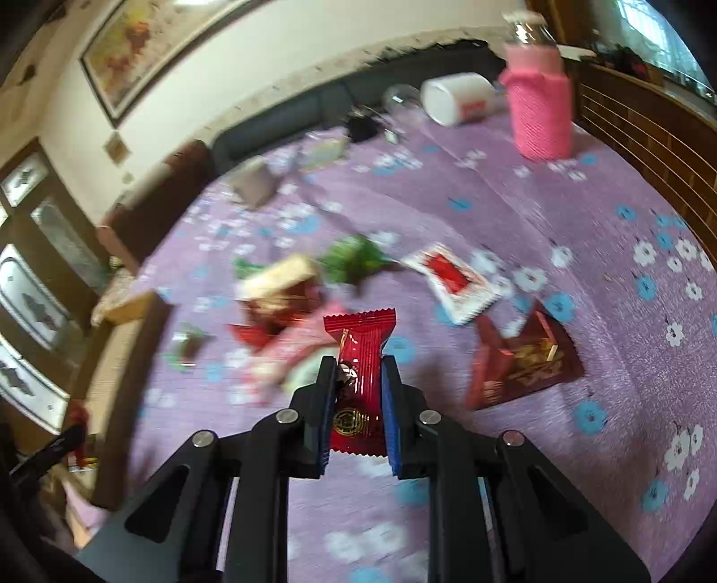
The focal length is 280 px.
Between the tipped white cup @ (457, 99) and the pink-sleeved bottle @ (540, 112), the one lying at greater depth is the tipped white cup.
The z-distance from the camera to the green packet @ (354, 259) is 211 millimetres.
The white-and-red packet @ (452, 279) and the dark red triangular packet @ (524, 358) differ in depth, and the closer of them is the dark red triangular packet.
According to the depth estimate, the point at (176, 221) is 1309 millimetres from the camera.
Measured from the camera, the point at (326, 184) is 371 millimetres away.
